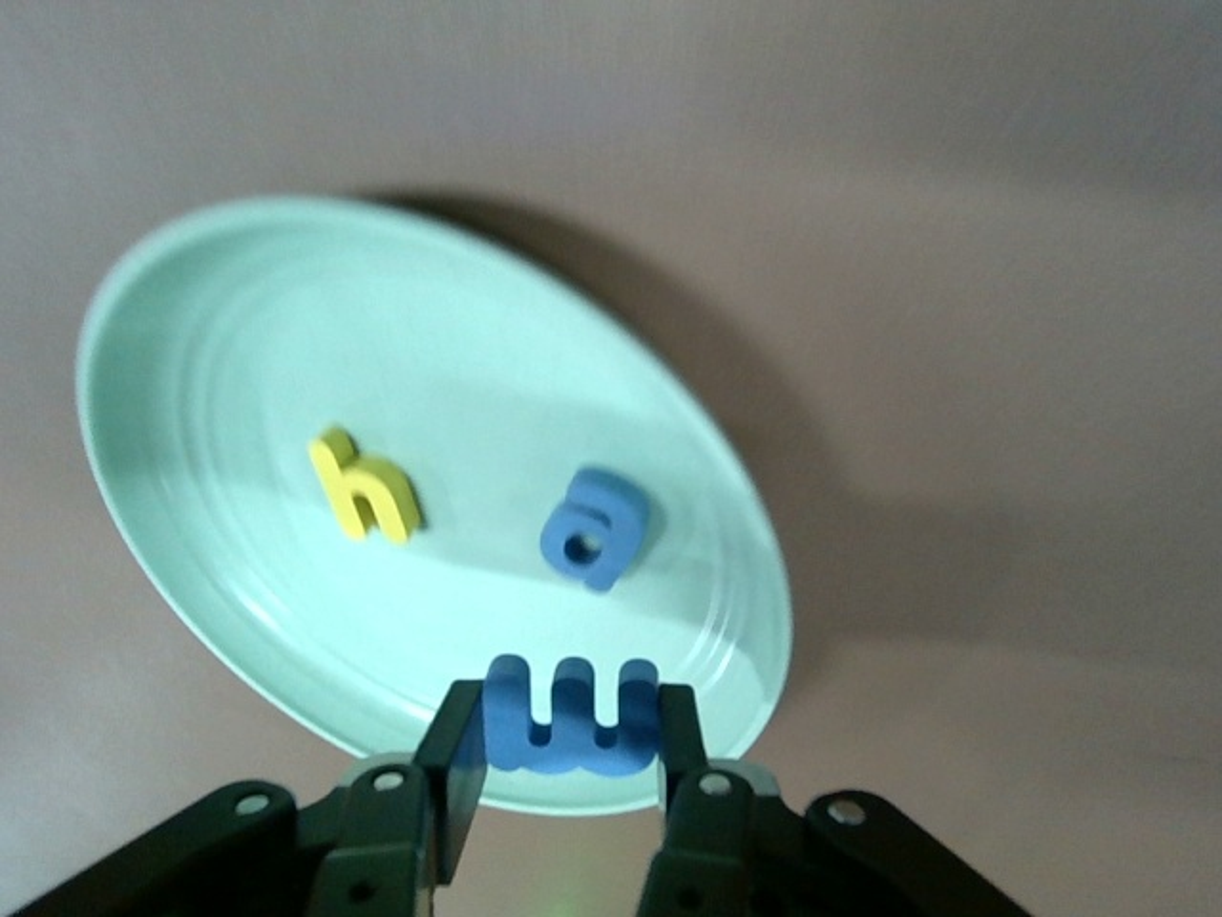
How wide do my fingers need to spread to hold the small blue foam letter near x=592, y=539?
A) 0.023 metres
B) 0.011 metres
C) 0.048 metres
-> A
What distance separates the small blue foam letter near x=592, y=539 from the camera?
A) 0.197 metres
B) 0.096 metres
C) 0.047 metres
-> A
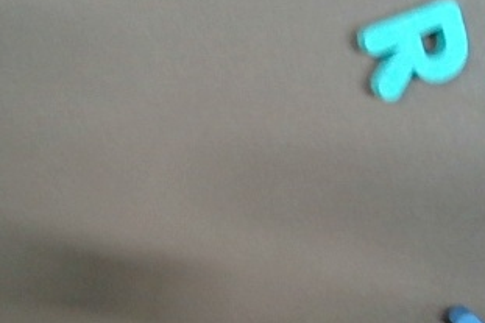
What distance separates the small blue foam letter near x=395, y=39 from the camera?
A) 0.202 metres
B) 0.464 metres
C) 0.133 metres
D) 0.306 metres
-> A
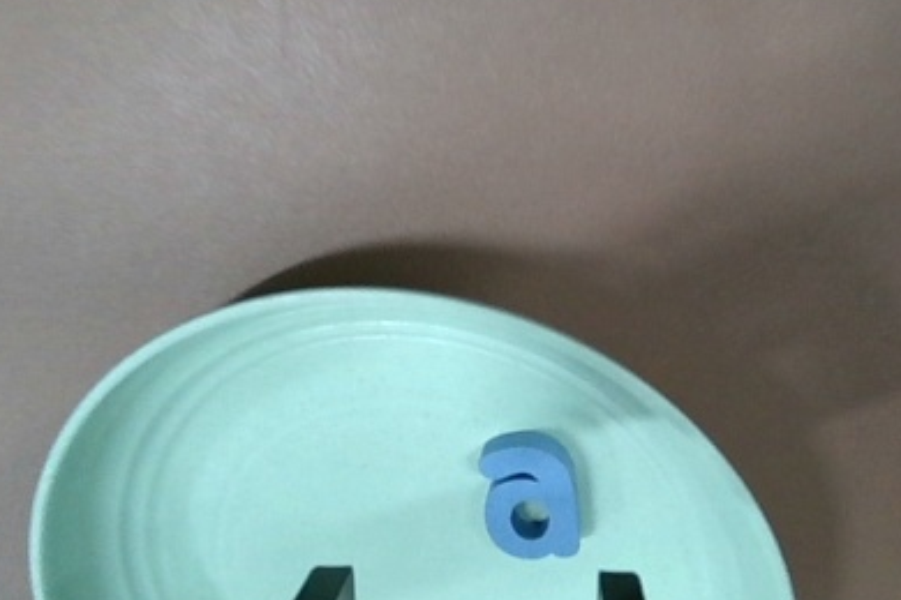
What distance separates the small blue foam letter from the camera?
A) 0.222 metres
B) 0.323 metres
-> A
